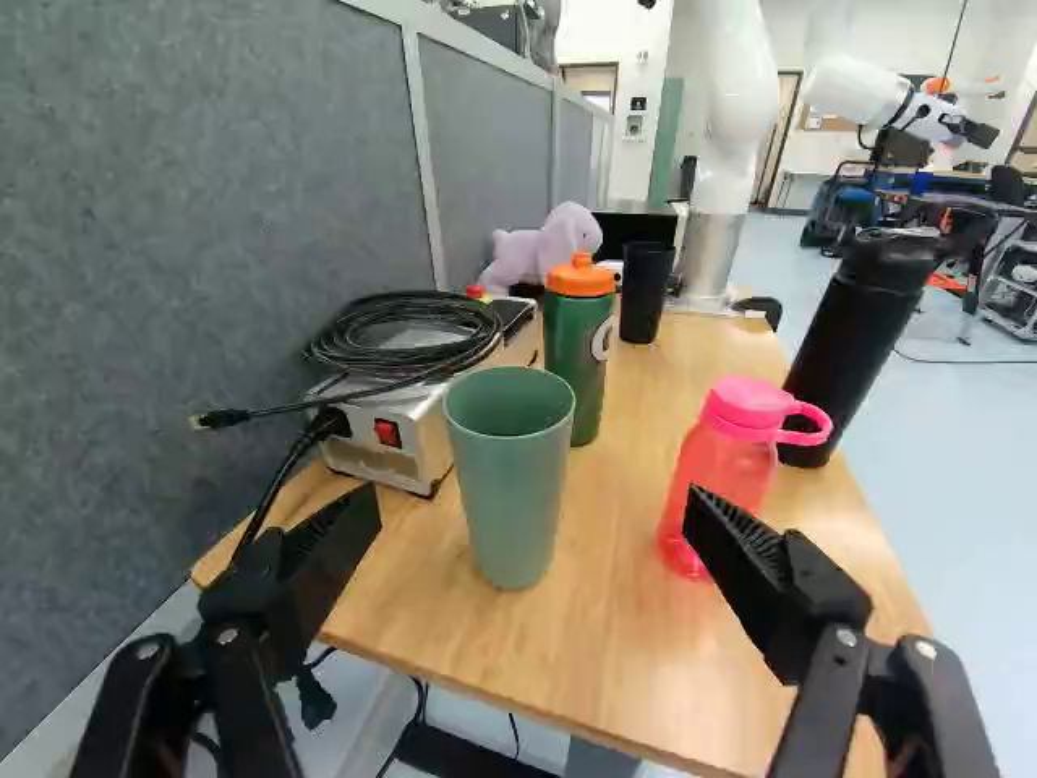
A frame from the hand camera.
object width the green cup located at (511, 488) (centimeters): 7
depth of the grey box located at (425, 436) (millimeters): 363
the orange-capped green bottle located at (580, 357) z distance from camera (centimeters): 40
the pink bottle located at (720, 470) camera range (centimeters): 27
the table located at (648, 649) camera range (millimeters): 280
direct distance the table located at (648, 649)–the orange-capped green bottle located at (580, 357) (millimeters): 259
